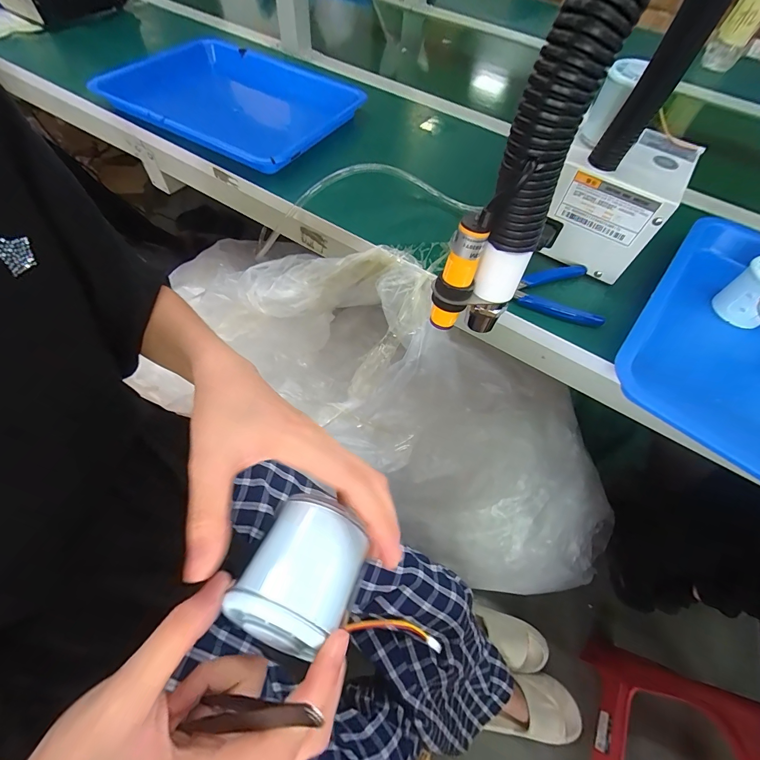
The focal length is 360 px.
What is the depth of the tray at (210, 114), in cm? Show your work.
Endpoints: (87, 84), (366, 100)
Actual span: about 43.2 cm
Span in pixels = sqrt((366 - 87)^2 + (100 - 84)^2) = 279 px
Depth = focal length * actual span / span in pixels = 360 * 43.2 / 279 = 55.7 cm
